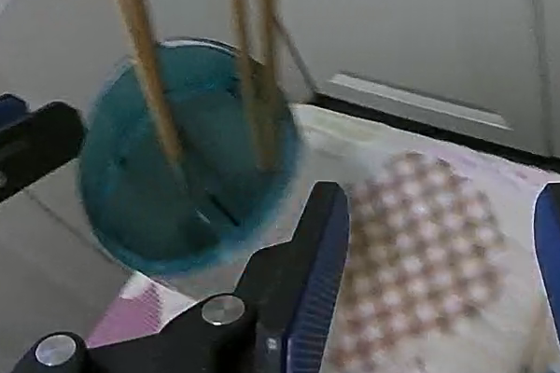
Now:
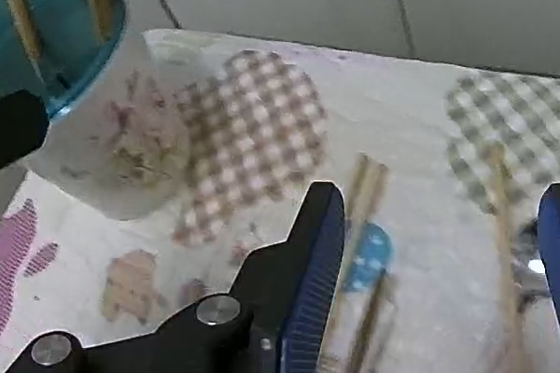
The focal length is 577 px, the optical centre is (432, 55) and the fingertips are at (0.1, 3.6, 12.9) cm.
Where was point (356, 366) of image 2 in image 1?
out of view
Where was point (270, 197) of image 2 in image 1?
[439, 330]
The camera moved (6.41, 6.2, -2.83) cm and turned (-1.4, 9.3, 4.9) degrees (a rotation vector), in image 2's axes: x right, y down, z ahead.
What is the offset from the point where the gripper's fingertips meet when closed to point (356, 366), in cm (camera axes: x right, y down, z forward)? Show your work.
In image 1: out of view, so can't triangulate
Estimated depth ~ 25.0 cm
Right of the camera ~ -3.7 cm
Down from the camera ~ 15.2 cm
From the fingertips = (right, down, depth) - fingertips = (-3.7, 15.2, 25.0) - (0.1, 3.6, 12.9) = (-3.8, 11.6, 12.1) cm
Between the fingers? no
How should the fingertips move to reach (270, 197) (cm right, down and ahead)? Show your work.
In image 1: (439, 330)
Lens distortion: too large to triangulate
Estimated depth ~ 32.3 cm
Right of the camera ~ -9.6 cm
Down from the camera ~ 8.4 cm
From the fingertips = (right, down, depth) - fingertips = (-9.6, 8.4, 32.3) - (0.1, 3.6, 12.9) = (-9.7, 4.8, 19.4) cm
Between the fingers? no
